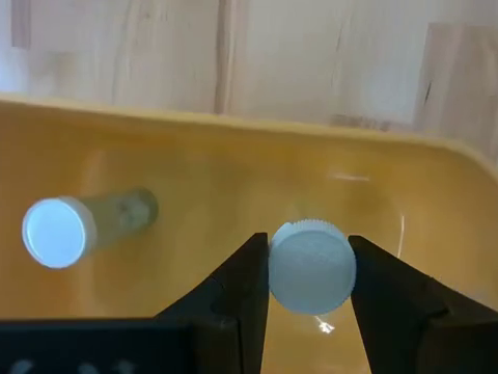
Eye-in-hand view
distance camera the yellow bin
17.3 cm
the depth at the white cap at (x=58, y=221)?
12.0 cm
need width of the white cap at (x=58, y=221)
2.6 cm
